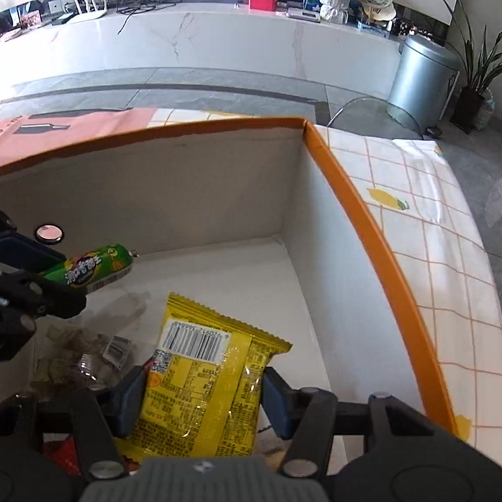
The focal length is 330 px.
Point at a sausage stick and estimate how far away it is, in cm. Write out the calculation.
Pixel: (97, 269)
Endpoints: (84, 254), (98, 289)
Size in pixels = √((98 − 84)² + (289 − 254)²) = 38 px
Physical size ≈ 2.3 cm
Distance from the camera = focal length × physical size ÷ size in pixels = 330 × 2.3 ÷ 38 = 20.0 cm
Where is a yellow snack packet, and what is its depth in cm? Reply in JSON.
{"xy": [205, 373], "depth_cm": 13.1}
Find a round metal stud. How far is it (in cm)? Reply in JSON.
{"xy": [47, 233], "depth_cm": 21.8}
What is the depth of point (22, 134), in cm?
37.9
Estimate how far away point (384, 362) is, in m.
0.135
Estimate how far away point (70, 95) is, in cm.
126.4
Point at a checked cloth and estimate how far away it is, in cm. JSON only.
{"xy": [442, 246], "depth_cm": 26.8}
